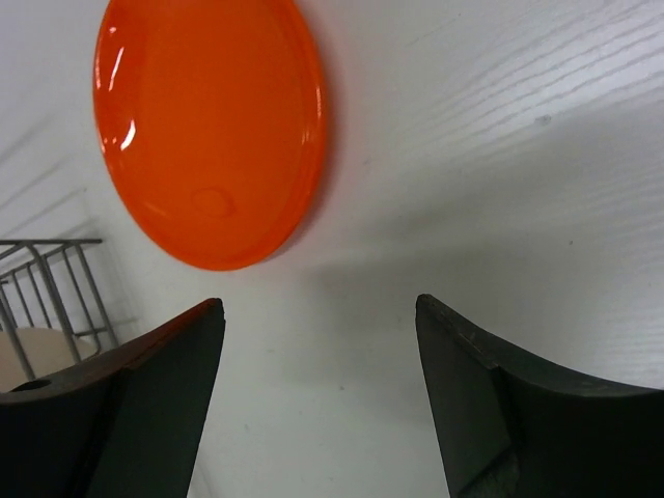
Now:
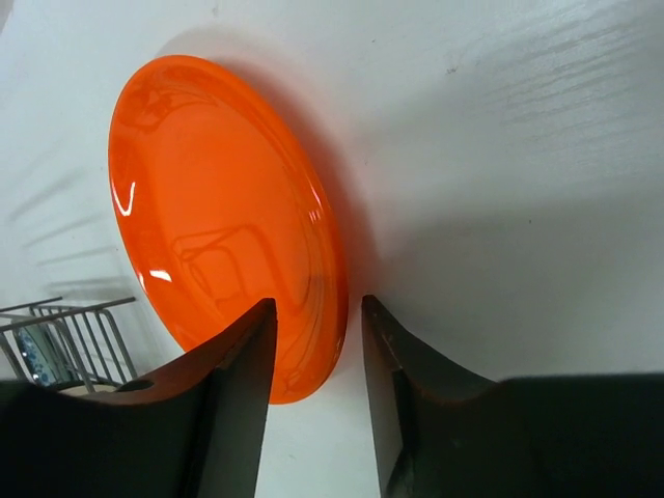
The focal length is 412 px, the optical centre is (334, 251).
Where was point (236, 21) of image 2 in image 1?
out of view
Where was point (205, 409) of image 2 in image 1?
on the gripper
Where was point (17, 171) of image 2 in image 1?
out of view
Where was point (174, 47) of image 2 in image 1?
out of view
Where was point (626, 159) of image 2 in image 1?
out of view
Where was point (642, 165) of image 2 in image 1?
out of view
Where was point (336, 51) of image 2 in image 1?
out of view
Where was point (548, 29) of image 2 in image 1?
out of view
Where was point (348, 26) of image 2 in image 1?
out of view
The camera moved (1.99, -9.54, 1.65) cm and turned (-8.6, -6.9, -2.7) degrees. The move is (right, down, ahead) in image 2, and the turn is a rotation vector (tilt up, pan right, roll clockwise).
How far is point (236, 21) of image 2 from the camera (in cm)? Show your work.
Match in image 1: out of view, so can't triangulate
Depth ≈ 14.2 cm
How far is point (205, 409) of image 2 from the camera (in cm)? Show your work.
Match in image 1: it moves with the camera, so can't triangulate
Depth ≈ 6.9 cm
